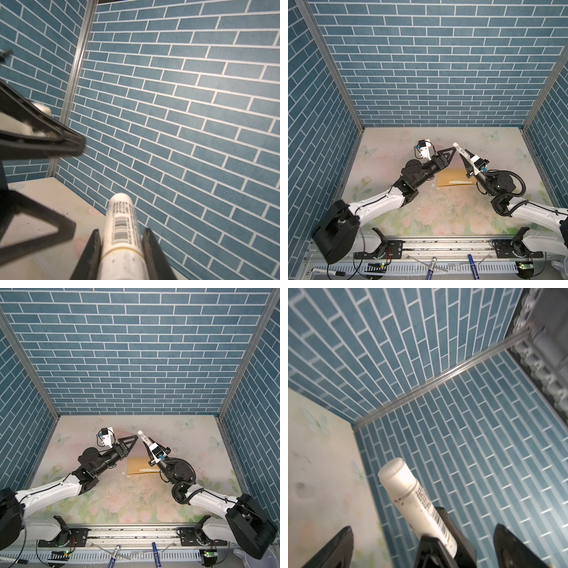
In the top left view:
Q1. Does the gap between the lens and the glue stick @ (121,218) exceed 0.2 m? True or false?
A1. false

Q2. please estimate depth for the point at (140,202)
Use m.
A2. In camera coordinates, the point at (140,202) has a depth of 0.605 m.

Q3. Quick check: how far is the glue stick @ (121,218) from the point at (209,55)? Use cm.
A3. The vector from the glue stick @ (121,218) to the point at (209,55) has a length of 58.3 cm.

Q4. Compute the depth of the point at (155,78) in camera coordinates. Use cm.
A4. Looking through the camera, the point at (155,78) is about 61.8 cm away.

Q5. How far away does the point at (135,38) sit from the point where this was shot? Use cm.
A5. The depth of the point at (135,38) is 66.4 cm.

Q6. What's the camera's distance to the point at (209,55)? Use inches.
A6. The point at (209,55) is at a depth of 21.5 in.

